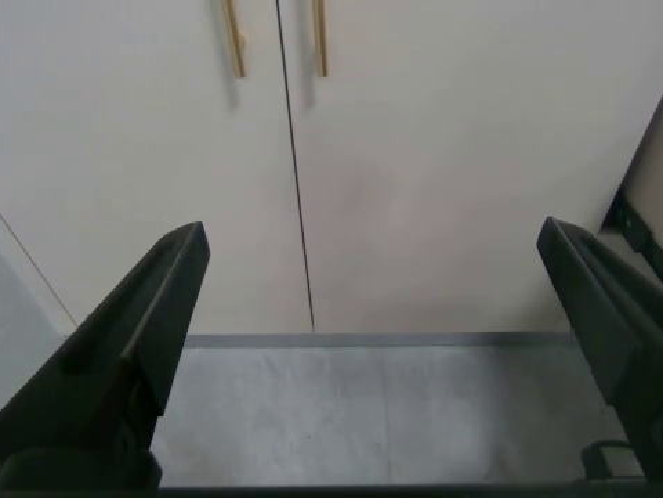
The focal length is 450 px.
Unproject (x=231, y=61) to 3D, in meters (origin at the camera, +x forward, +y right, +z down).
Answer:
(0.442, -0.097, -0.183)

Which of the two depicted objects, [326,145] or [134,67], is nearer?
[134,67]

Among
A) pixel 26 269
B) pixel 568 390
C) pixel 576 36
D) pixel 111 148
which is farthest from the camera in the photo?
pixel 568 390

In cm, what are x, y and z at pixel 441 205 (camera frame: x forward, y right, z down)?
(56.8, 13.9, -5.6)

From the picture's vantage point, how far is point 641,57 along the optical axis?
44.0cm

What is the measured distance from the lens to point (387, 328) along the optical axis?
2.432ft

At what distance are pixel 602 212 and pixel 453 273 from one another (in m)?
0.209

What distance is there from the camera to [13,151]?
509mm

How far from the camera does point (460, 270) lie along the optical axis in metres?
0.648

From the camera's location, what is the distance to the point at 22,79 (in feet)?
1.490

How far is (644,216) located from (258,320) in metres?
0.550

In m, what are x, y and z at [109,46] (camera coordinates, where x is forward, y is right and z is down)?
(0.431, -0.210, -0.192)

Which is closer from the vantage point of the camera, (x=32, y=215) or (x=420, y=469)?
(x=32, y=215)

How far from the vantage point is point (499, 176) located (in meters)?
0.537

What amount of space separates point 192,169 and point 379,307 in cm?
34.8

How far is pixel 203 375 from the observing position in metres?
0.801

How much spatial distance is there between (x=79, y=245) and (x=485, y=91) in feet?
1.774

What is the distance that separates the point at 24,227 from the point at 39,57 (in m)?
0.244

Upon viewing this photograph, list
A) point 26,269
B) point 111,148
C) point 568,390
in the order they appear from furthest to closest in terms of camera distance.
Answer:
point 568,390 → point 26,269 → point 111,148

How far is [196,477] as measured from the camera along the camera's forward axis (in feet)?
2.233

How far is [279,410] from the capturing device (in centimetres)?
75.4

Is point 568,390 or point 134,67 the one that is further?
point 568,390

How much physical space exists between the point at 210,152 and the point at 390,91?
210mm
